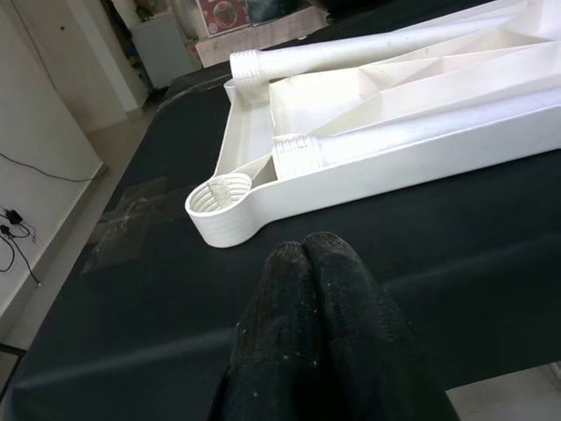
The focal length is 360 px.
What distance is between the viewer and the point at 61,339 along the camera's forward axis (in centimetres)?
24.6

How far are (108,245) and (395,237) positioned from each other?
253 millimetres

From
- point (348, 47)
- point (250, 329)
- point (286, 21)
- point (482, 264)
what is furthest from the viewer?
point (286, 21)

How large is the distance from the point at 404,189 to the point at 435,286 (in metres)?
0.090

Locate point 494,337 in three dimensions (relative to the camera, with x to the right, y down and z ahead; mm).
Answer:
(120, 73, 207)

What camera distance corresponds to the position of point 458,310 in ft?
0.654

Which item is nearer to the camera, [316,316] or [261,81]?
[316,316]

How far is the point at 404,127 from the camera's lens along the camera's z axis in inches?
10.29

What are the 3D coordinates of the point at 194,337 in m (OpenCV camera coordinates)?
(-0.056, 0.077, 0.217)

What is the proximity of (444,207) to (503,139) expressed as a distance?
63 mm

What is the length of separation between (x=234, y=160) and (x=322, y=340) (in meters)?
0.314

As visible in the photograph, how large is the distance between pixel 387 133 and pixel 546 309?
0.477 feet

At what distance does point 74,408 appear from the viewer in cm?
22.9

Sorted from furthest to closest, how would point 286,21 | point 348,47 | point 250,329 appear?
point 286,21 > point 348,47 > point 250,329

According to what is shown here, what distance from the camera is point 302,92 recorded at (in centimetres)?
47.3

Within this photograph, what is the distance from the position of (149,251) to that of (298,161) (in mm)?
148

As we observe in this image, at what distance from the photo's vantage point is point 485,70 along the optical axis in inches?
13.06

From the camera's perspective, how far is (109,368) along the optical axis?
220mm

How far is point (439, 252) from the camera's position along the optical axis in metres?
0.213

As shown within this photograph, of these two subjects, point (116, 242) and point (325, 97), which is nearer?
point (116, 242)

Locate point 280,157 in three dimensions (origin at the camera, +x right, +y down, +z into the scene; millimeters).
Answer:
(-4, -39, 263)

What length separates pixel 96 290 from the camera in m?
0.278

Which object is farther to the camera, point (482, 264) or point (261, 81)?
point (261, 81)
